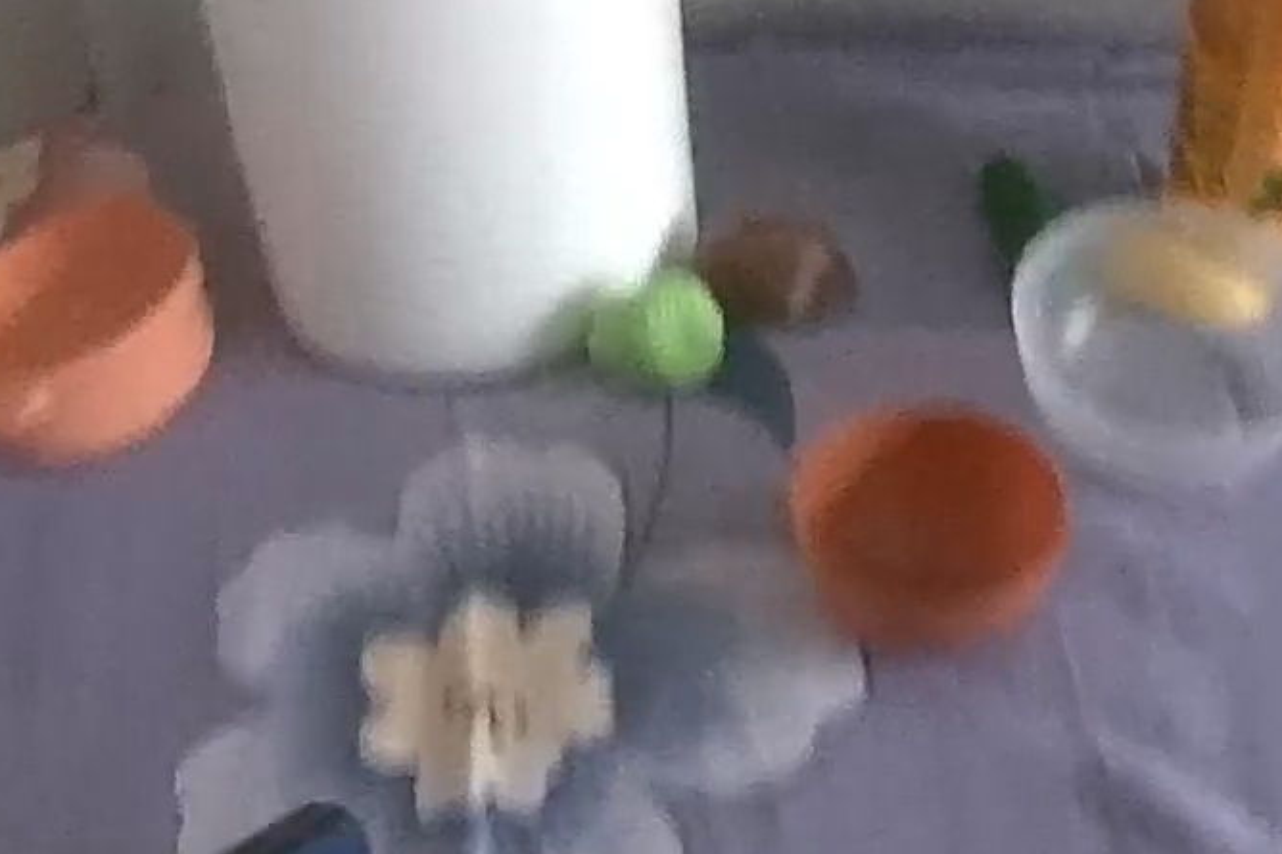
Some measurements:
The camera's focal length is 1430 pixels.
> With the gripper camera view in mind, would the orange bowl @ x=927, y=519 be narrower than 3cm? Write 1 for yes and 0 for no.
0
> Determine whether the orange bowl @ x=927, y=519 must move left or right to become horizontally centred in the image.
Left.
